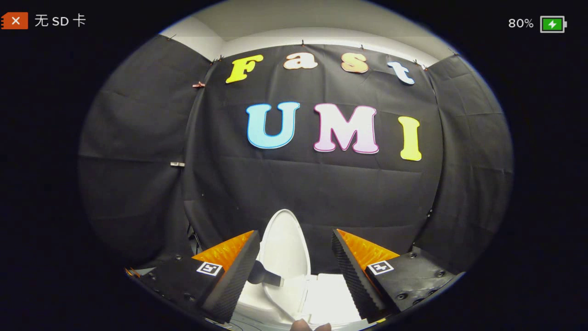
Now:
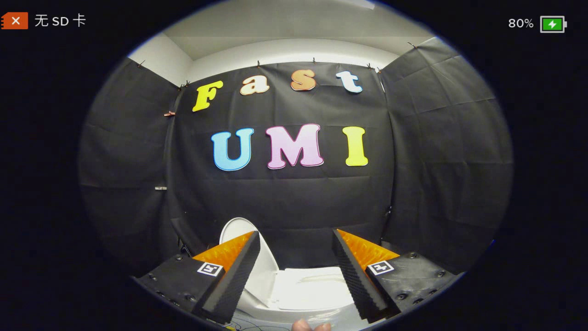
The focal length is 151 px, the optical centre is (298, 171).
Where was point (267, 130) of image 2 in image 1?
[316, 107]
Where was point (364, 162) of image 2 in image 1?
[418, 157]
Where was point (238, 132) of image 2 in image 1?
[280, 105]
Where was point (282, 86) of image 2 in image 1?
[331, 65]
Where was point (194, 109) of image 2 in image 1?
[227, 81]
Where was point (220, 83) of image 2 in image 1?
[260, 57]
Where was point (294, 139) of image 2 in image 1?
[347, 119]
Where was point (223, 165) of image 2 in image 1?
[258, 141]
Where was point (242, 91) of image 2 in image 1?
[286, 65]
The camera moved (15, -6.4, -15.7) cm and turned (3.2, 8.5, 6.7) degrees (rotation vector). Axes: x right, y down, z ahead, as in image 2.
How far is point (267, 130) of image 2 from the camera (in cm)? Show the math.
Same point in image 1: (316, 107)
Lens distortion: too large to triangulate
Estimated depth ~ 98.9 cm
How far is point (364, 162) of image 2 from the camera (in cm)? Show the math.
Same point in image 1: (418, 157)
Lens distortion: too large to triangulate
Estimated depth ~ 98.6 cm
